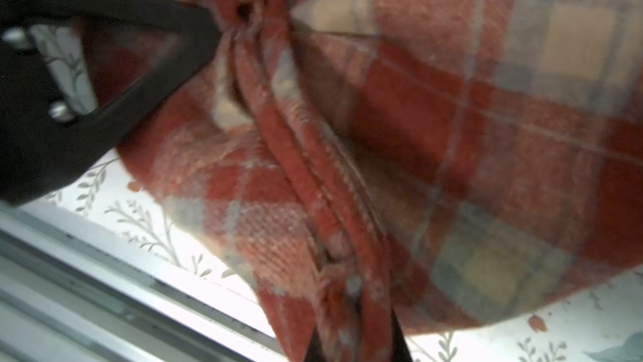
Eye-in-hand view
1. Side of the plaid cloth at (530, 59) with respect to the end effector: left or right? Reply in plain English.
Relative to my fingers, the plaid cloth is on my right.
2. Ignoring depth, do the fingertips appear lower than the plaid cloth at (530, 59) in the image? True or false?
True.
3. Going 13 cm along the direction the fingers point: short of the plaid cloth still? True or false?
false
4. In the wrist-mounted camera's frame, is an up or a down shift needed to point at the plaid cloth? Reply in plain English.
Going by the hand-eye camera, the hand must shift toward the plaid cloth up.
